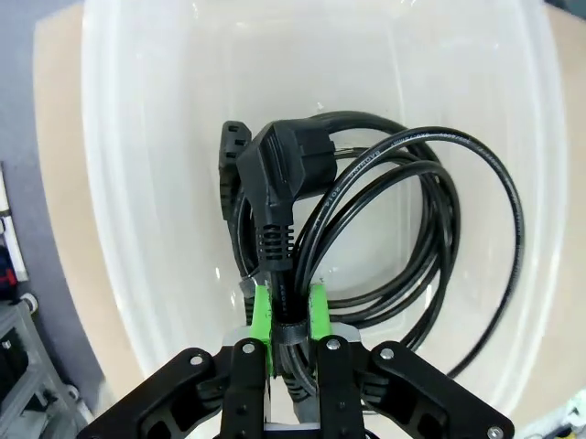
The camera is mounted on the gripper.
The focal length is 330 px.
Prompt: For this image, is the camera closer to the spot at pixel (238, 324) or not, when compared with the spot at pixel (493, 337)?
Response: Yep

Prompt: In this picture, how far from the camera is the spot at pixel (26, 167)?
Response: Around 97.4 cm

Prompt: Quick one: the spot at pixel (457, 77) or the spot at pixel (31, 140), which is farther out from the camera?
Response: The spot at pixel (31, 140)

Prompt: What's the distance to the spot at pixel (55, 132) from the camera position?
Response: Around 20.0 cm

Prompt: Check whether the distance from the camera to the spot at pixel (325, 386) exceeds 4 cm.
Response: Yep

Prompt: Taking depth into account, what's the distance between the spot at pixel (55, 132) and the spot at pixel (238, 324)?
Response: Around 20.7 cm

